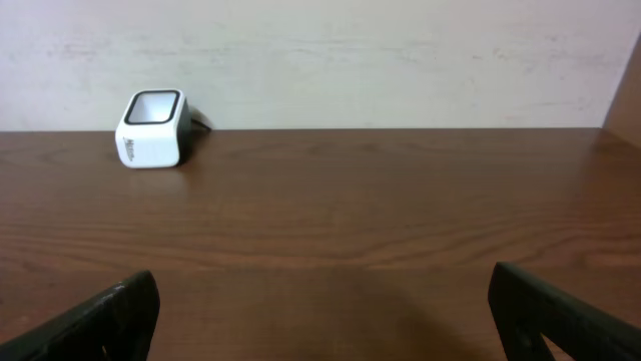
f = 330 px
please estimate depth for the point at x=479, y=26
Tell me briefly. That's 52.3 cm.
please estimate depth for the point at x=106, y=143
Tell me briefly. That's 56.5 cm.
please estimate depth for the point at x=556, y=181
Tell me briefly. That's 45.0 cm.
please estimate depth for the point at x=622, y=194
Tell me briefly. That's 42.3 cm.
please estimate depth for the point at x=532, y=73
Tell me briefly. That's 56.2 cm.
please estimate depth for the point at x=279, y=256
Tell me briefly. That's 33.3 cm.
